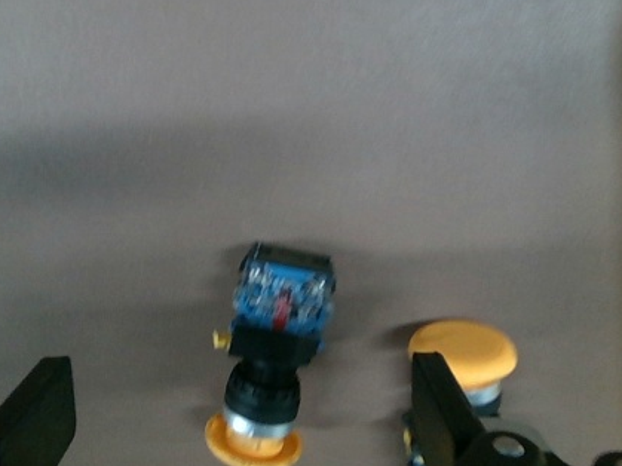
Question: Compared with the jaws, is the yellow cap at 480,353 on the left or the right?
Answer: I'd say right.

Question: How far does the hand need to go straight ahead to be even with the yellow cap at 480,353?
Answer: Around 47 mm forward.

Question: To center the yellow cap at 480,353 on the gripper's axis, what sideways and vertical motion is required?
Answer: The gripper should go 86 mm right and 20 mm down.

